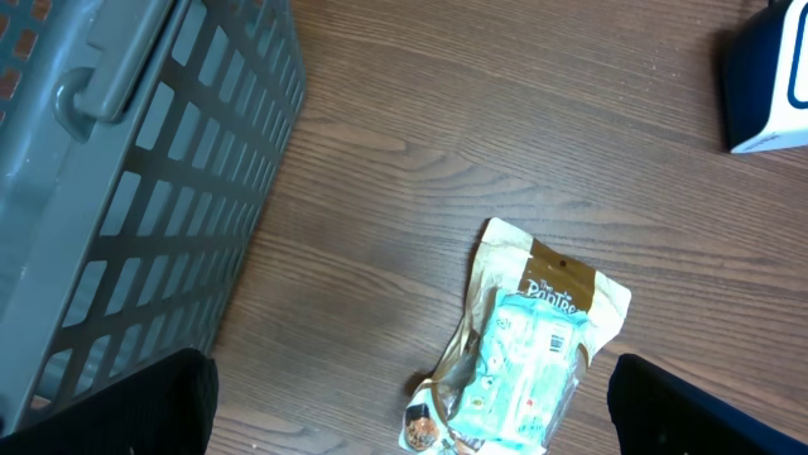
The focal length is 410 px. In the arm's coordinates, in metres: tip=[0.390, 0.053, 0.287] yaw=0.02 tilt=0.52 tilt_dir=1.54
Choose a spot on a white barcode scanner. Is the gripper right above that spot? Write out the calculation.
White barcode scanner: at (766, 56)
Going straight down, the gripper lands at: (395, 285)
Gap right in the picture ~ 0.307 m
Gap up in the picture ~ 0.195 m
Picture right, in the arm's axes = (cos(yaw), sin(yaw)) = (cos(0.02), sin(0.02)) = (1.000, 0.020)
Picture up, in the arm's axes = (-sin(yaw), cos(yaw)) = (-0.020, 1.000)
Move = gap right * picture right + gap up * picture up = 0.307 * (1.000, 0.020) + 0.195 * (-0.020, 1.000) = (0.303, 0.201) m
Goal = tip + move = (0.390, 0.053) + (0.303, 0.201) = (0.693, 0.254) m
Distance to move = sqrt(0.303**2 + 0.201**2) = 0.364 m
Lined up (within 0.02 m)? 0.364 >= 0.02, so no
